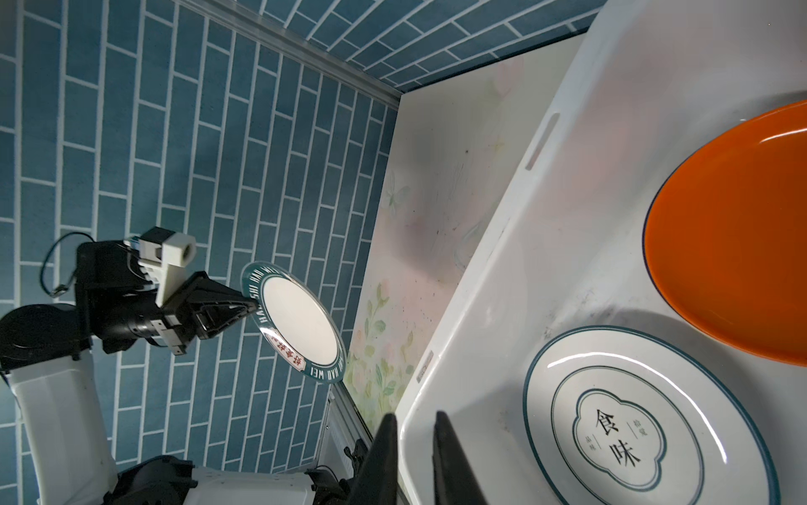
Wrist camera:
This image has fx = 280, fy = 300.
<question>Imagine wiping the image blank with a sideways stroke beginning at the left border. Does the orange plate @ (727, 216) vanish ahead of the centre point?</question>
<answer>no</answer>
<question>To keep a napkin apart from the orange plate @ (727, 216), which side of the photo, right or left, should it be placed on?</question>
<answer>left</answer>
